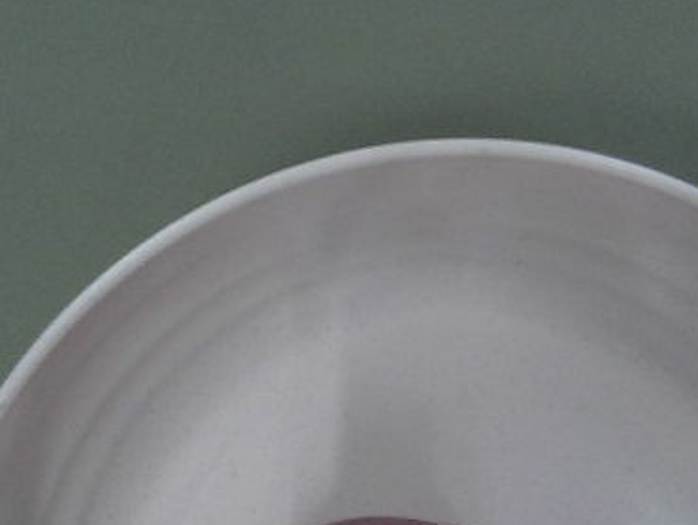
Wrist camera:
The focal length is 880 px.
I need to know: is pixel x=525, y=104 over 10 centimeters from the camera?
Yes
